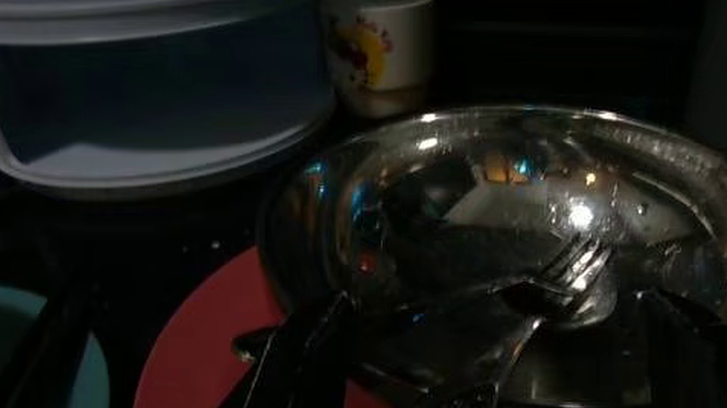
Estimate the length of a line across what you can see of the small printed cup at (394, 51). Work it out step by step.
Actual size ≈ 7.6 cm
Endpoints: (326, 51), (432, 51)
Apparent size = 432 − 326 = 106 px
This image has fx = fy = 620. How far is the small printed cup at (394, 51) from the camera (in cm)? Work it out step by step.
Depth = focal length × actual size ÷ apparent size = 620 × 7.6 ÷ 106 = 44.5 cm
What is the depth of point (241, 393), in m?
0.08
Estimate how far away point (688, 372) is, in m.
0.09
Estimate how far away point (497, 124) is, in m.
0.24
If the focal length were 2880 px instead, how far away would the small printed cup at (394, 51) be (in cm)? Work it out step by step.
Depth = focal length × actual size ÷ apparent size = 2880 × 7.6 ÷ 106 = 206.5 cm
